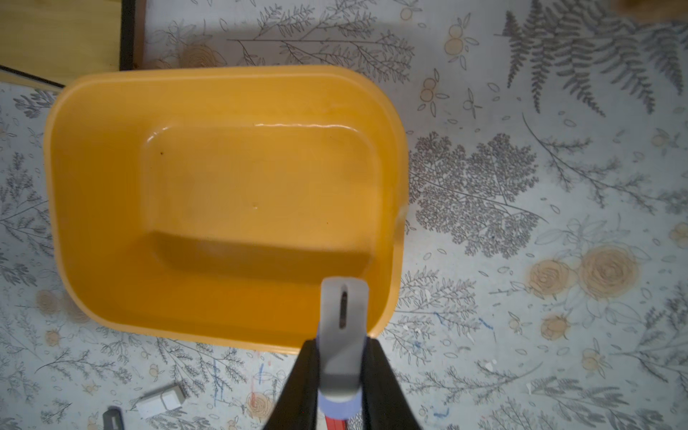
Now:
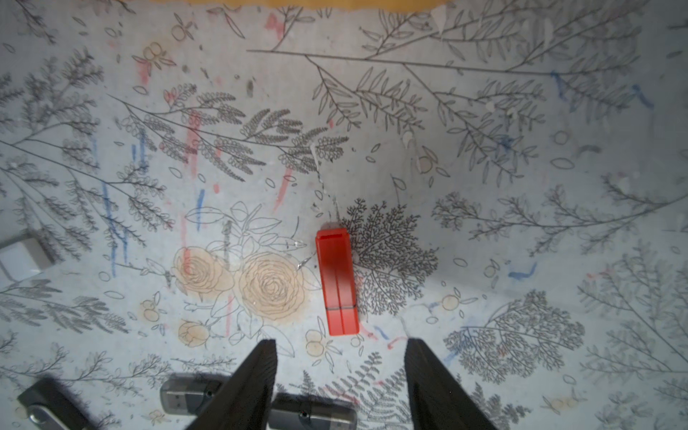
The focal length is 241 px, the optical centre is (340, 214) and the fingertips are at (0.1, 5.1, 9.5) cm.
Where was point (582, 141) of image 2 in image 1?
[458, 344]
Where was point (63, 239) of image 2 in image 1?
[191, 385]
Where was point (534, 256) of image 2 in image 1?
[446, 404]
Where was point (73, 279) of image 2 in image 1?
[193, 407]
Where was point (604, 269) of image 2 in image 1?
[491, 413]
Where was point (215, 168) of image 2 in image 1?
[269, 353]
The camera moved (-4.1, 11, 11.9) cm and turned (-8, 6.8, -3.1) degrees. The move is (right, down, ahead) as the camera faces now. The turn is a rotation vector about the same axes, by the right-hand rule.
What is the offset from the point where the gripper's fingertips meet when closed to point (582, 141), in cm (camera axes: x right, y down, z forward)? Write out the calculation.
Same point in image 1: (458, 344)
Lens distortion: small
With the camera's turn undone = (458, 344) rotated by (8, -6.8, 3.1) degrees = (413, 303)
Disparity in x = 413 - 582 = -169 px
Pixels from centre = 413 - 340 = 73 px
Depth = (focal length * move right - pixels from centre * move ahead) / disparity = (241 * (-4.1) - 73 * 11.9) / (-169) = (-988.1 - 868.7) / (-169) = -1856.8 / (-169) = 11.0 cm
Right of the camera ~ 11.1 cm
Down from the camera ~ -3.1 cm
Offset = (right, down, depth) - fingertips = (11.1, -3.1, 11.0) - (0.1, 5.1, 9.5) = (11.0, -8.2, 1.5) cm
Between the fingers? no
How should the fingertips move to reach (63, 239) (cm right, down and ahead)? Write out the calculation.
Same point in image 1: (191, 385)
Lens distortion: small, but non-square pixels can throw off triangulation
Depth ~ 13.3 cm
Right of the camera = (x - centre x) * depth / focal length = (63 - 340) * 13.3 / 241 = -15.3 cm
Down from the camera = (y - centre y) * depth / focal length = (239 - 214) * 13.3 / 241 = 1.4 cm
Offset = (right, down, depth) - fingertips = (-15.3, 1.4, 13.3) - (0.1, 5.1, 9.5) = (-15.4, -3.7, 3.8) cm
Between the fingers? no
